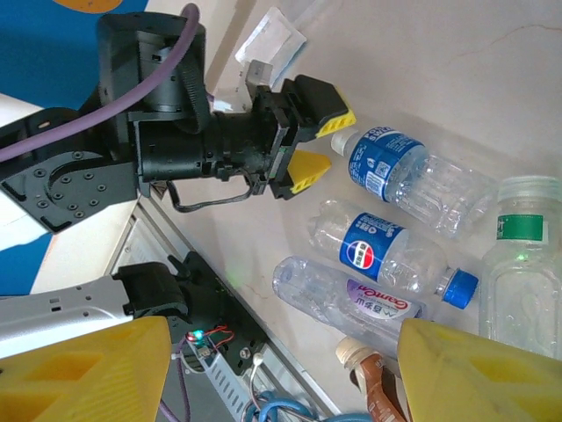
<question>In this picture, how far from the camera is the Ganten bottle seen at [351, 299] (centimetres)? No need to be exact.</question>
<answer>31 cm</answer>
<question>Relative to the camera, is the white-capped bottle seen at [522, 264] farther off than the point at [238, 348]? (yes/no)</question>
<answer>No</answer>
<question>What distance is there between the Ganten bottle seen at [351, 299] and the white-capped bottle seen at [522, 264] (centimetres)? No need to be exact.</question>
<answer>14 cm</answer>
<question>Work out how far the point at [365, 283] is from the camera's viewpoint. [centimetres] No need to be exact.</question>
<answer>32 cm</answer>
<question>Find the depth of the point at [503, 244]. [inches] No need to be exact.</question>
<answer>10 in</answer>
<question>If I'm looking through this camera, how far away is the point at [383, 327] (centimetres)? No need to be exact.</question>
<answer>29 cm</answer>
